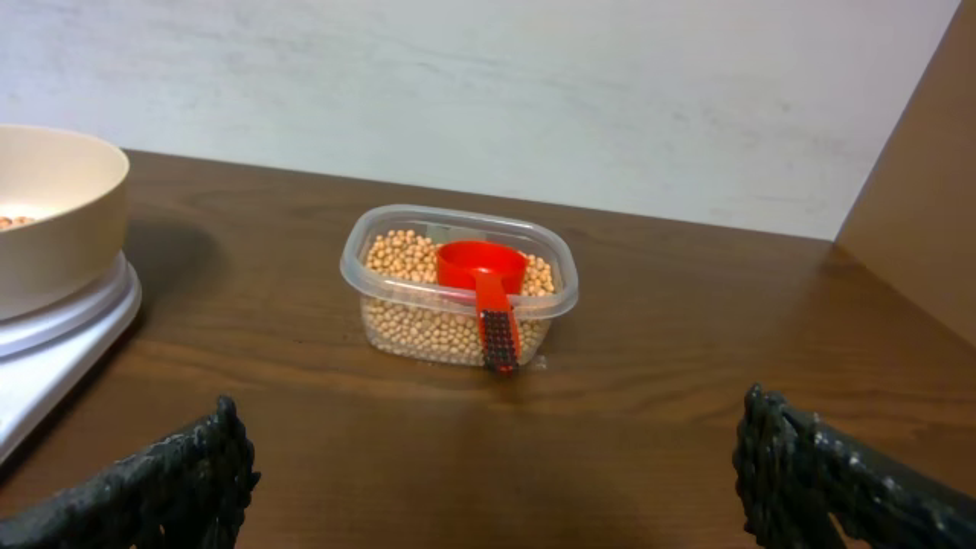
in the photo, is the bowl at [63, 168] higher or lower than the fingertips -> higher
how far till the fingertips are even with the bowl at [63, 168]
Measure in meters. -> 0.259 meters
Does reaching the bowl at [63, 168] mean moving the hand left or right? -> left
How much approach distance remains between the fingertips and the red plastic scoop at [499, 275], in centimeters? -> 22.0 centimeters
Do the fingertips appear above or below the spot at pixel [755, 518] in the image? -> above
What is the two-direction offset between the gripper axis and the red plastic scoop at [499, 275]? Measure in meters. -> 0.009 meters to the right and 0.064 meters down
